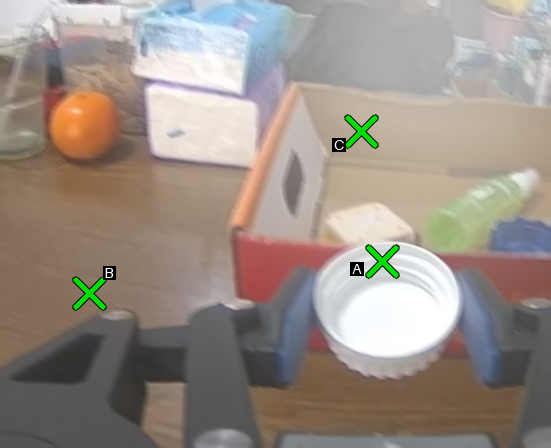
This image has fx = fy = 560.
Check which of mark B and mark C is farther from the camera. Farther: mark C
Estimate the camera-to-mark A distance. Close to 14.4 centimetres.
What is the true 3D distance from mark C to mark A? About 33.2 centimetres.
